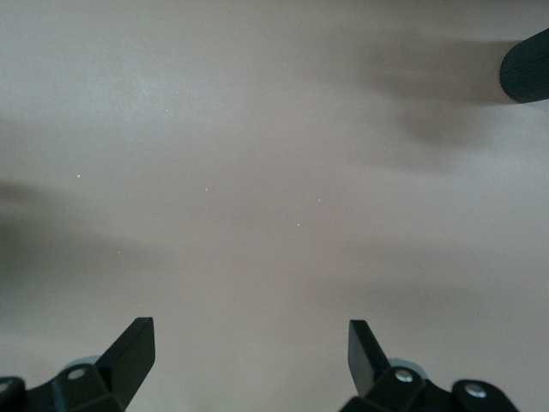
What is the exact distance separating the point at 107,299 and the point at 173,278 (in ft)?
0.429

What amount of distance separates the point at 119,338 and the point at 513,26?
0.663 m

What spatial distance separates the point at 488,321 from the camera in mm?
590

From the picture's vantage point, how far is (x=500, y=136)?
538mm

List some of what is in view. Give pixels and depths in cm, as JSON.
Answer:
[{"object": "black cylinder", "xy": [525, 67], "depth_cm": 45.4}]

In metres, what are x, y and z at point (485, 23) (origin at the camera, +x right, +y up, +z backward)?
(0.324, 0.285, -0.511)

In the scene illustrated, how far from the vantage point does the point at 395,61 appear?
0.523 m

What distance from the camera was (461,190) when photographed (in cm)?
55.4

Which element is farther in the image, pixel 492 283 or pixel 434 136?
pixel 492 283

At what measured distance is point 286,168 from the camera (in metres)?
0.555

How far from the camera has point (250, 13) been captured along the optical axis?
0.516 metres

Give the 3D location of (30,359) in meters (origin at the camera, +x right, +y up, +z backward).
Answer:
(-0.466, -0.287, -0.623)

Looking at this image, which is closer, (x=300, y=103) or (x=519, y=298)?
(x=300, y=103)

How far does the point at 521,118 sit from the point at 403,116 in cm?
19.0

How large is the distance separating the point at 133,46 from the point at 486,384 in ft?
1.989

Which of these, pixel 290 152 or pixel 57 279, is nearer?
pixel 290 152

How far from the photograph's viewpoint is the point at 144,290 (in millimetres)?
596

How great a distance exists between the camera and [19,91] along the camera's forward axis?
54.4cm
